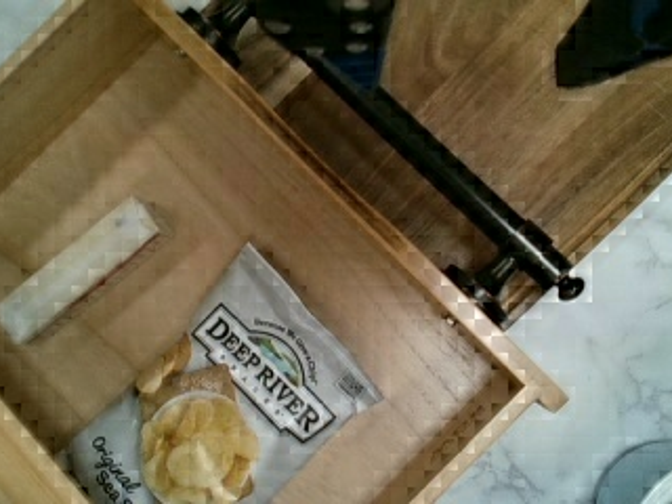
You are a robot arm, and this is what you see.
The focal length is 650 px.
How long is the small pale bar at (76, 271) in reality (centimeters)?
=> 12.1 cm, roughly.
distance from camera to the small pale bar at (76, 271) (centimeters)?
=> The depth is 41.9 cm.
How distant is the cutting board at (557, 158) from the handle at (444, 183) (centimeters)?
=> Just about 11.1 cm.
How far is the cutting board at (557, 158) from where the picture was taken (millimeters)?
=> Depth: 444 mm.
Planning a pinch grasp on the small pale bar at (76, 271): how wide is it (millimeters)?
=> Somewhere near 32 mm.
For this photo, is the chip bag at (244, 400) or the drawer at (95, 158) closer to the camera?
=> The chip bag, I think.
